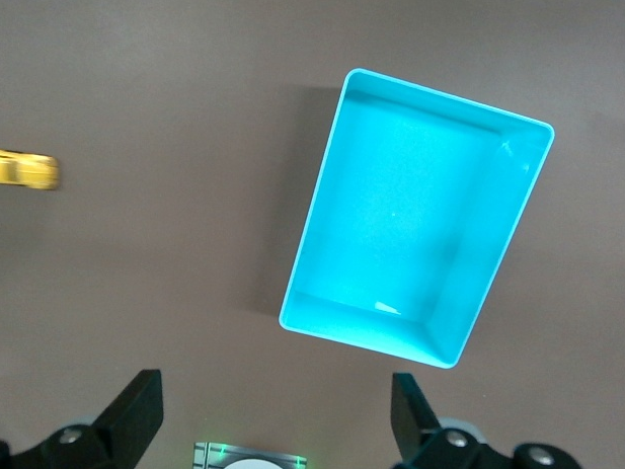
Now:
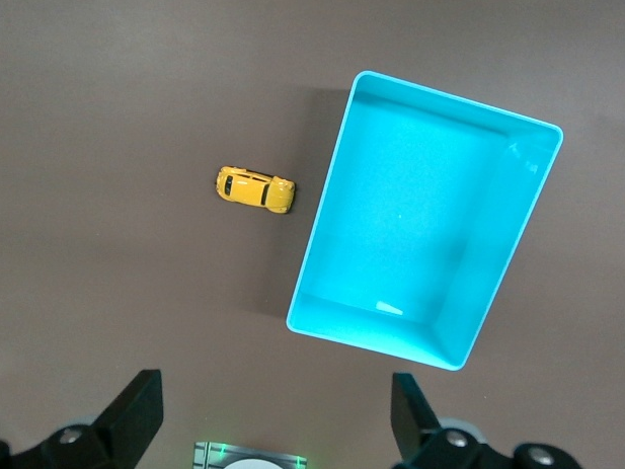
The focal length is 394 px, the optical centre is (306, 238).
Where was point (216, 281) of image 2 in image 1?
[211, 280]
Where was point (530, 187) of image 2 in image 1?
[522, 185]
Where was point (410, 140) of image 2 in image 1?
[404, 139]
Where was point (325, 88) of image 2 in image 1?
[318, 88]
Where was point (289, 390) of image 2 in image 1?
[285, 389]
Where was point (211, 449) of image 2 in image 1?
[210, 449]
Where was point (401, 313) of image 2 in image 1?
[398, 312]
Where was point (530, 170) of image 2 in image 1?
[522, 168]
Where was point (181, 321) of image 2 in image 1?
[178, 320]
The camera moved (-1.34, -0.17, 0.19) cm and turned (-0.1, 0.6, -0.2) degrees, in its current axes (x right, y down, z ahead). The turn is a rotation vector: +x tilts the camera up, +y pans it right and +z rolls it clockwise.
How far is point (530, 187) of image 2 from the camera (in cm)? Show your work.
Same point in image 1: (522, 185)
Lens distortion: small
Without the rotation = (522, 185) rotated by (0.1, -0.6, 0.2) degrees = (517, 185)
Disparity in x = 517 - 530 = -13 px
Pixels from centre = 517 - 306 = 211 px
Depth = (focal length × move right - pixels from centre × move ahead) / disparity = (394 × (-1.34) - 211 × 0.19) / (-13) = (-527.96 - 40.09) / (-13) = -568.05 / (-13) = 43.7 cm
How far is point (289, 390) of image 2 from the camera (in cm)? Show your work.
Same point in image 1: (285, 389)
Lens distortion: small
Without the rotation = (285, 389) rotated by (0.1, -0.6, 0.2) degrees = (280, 388)
Disparity in x = 280 - 289 = -9 px, too small to triangulate
Depth by eye ≈ 63.8 cm
